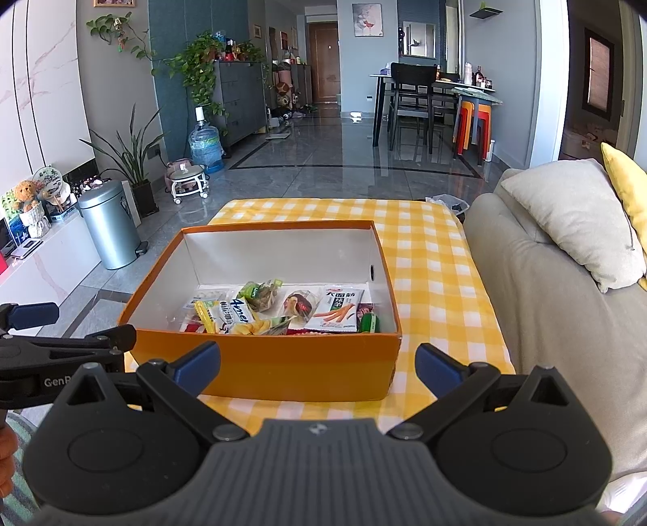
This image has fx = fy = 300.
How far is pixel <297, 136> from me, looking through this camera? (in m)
around 3.290 meters
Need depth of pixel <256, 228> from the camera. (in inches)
around 16.9 inches
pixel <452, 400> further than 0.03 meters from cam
yes
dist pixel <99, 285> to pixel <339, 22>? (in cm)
around 469.7 centimeters
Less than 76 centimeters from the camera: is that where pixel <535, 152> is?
no
